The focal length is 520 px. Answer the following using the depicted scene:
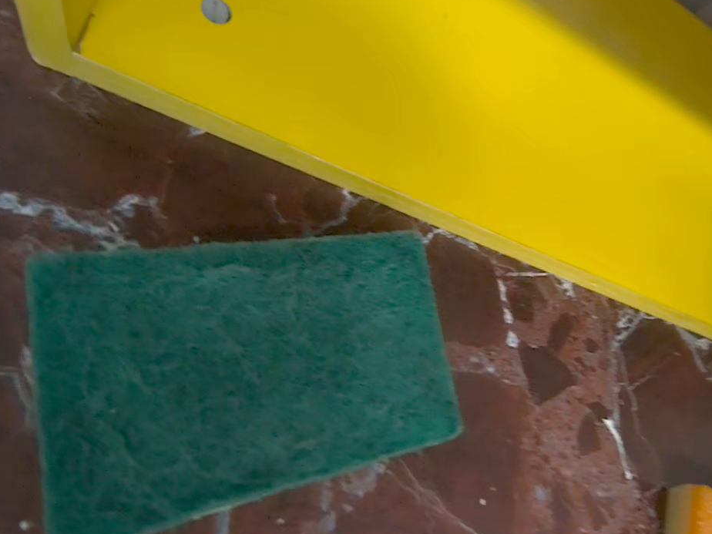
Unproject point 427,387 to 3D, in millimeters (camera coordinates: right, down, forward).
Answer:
(25, 39, 176)

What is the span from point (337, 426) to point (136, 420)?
0.055m

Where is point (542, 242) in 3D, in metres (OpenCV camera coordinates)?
(0.082, -0.010, 0.218)

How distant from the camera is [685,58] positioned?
11.72 inches

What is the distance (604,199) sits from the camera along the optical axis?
0.782 feet

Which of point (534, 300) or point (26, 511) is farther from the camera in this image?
point (534, 300)

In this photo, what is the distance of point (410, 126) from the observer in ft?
0.682

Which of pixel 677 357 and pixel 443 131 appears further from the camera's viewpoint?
pixel 677 357

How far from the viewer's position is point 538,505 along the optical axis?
0.646ft

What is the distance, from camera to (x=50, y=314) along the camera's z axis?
0.474 ft

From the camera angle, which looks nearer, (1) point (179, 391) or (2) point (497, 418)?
(1) point (179, 391)

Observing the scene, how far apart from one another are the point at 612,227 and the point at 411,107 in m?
0.112

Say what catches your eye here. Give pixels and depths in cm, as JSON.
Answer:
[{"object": "green-topped sponge", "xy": [233, 381], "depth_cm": 15.6}]

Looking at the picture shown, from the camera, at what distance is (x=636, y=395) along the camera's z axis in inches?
9.07

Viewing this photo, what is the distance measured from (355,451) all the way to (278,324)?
4.4 centimetres

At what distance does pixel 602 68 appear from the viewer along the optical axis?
26.3 cm

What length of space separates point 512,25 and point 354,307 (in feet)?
0.519

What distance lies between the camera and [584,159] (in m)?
0.240
